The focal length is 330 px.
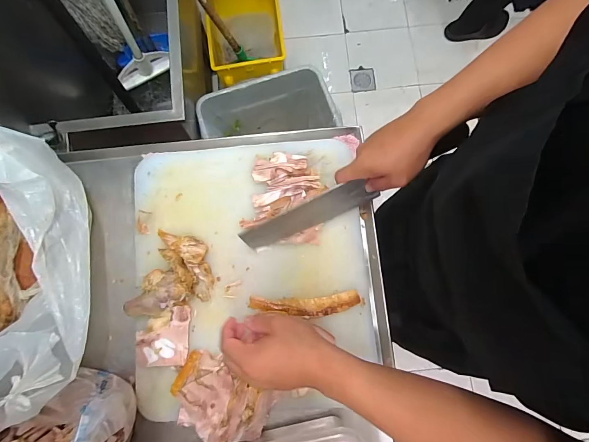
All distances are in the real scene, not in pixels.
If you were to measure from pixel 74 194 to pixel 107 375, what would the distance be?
258 millimetres

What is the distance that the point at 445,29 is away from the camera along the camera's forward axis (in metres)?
1.47

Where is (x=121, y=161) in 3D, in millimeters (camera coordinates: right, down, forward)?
(-288, -99, 547)

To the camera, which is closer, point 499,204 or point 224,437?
point 499,204

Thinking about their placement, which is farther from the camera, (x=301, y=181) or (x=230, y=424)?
(x=301, y=181)

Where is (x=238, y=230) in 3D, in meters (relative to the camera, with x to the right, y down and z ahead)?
(-0.086, 0.015, 0.506)

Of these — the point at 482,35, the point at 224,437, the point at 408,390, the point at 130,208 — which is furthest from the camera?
the point at 482,35

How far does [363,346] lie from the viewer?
45.9cm

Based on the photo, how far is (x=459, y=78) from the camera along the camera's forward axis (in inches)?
14.29

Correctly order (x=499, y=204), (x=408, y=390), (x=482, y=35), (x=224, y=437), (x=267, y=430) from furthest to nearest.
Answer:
1. (x=482, y=35)
2. (x=267, y=430)
3. (x=224, y=437)
4. (x=408, y=390)
5. (x=499, y=204)

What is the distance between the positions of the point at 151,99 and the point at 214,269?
0.80m

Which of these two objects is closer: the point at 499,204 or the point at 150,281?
the point at 499,204

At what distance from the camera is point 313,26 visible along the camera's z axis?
1497mm

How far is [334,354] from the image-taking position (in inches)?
13.53

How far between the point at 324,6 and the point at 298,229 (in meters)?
1.44

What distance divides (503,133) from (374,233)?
11.22 inches

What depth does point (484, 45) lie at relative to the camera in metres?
1.45

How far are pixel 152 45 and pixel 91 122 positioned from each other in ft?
1.30

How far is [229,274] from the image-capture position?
0.50 meters

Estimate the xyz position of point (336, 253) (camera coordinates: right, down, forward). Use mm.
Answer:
(64, 49, 497)

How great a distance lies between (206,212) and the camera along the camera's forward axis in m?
0.51

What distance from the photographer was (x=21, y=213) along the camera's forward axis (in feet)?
1.41

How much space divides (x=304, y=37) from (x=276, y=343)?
148.6 centimetres
